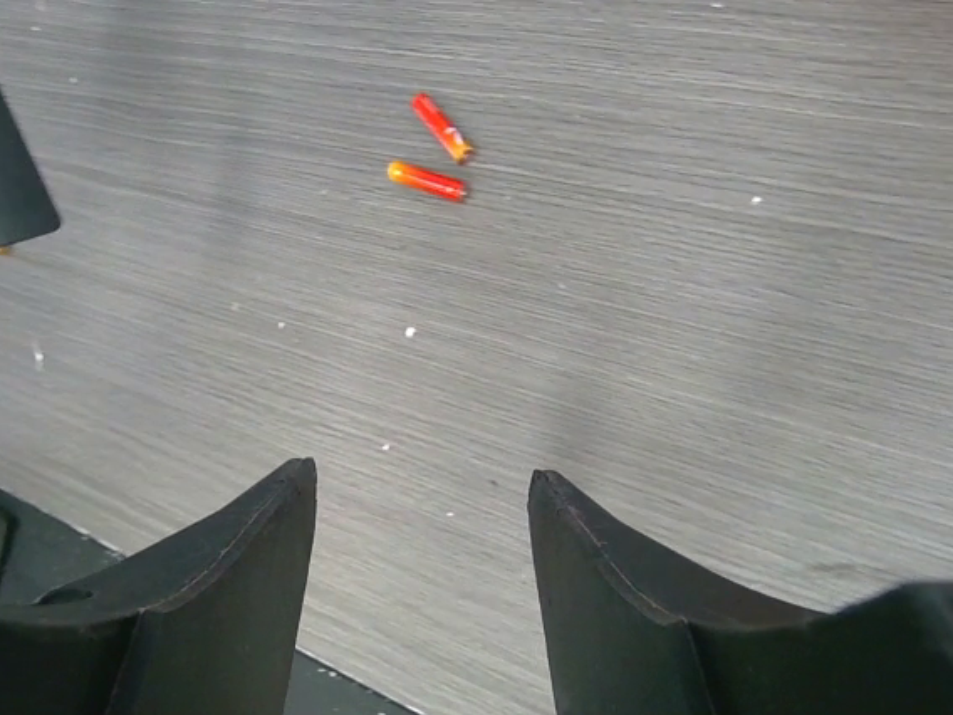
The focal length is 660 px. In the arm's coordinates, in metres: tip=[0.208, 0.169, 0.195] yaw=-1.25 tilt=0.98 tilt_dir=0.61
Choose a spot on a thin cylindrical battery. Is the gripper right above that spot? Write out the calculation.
Thin cylindrical battery: at (427, 109)
Spot straight below the gripper: (573, 455)
Gap right in the image: about -0.070 m
Gap up in the image: about 0.174 m
Image right, in the arm's axes = (cos(yaw), sin(yaw)) = (cos(-1.25), sin(-1.25)) = (0.315, -0.949)
Image up, in the arm's axes = (-sin(yaw), cos(yaw)) = (0.949, 0.315)
Move = gap right * image right + gap up * image up = -0.070 * (0.315, -0.949) + 0.174 * (0.949, 0.315) = (0.143, 0.121) m
New position = tip + move = (0.208, 0.169) + (0.143, 0.121) = (0.351, 0.290) m
Length of the move = sqrt(0.143^2 + 0.121^2) = 0.187 m
Lined up (within 0.02 m)? 0.187 >= 0.02, so no
